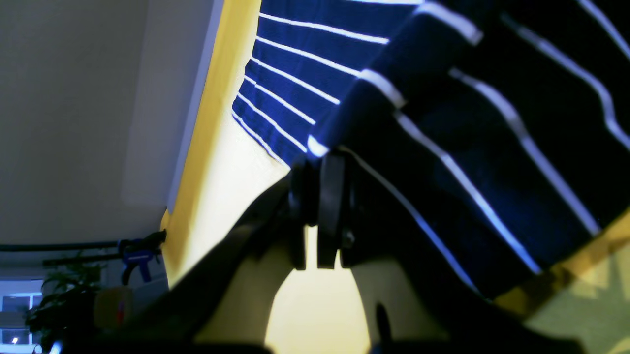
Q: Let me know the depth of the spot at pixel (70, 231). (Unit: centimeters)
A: 68.0 cm.
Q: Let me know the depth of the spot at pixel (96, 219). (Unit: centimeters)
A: 68.7 cm.
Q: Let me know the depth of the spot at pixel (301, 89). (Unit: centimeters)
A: 30.4 cm.
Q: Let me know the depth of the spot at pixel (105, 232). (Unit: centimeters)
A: 71.7 cm.
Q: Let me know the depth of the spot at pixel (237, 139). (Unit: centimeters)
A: 42.8 cm.
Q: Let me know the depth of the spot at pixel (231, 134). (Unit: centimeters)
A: 44.7 cm.
